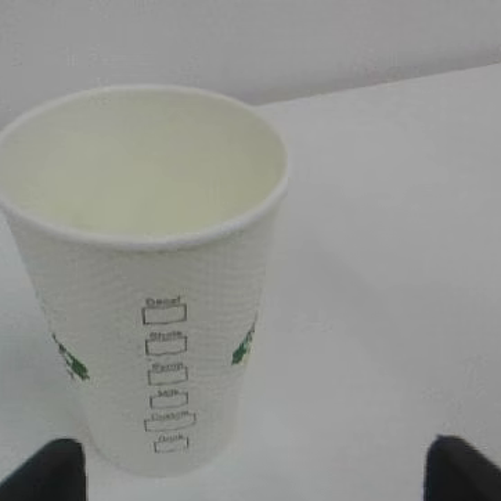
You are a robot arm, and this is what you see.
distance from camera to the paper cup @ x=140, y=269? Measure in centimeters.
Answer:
17.1 centimeters
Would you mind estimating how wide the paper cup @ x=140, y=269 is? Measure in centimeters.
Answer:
7.4 centimeters
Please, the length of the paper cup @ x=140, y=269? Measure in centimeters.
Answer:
11.9 centimeters
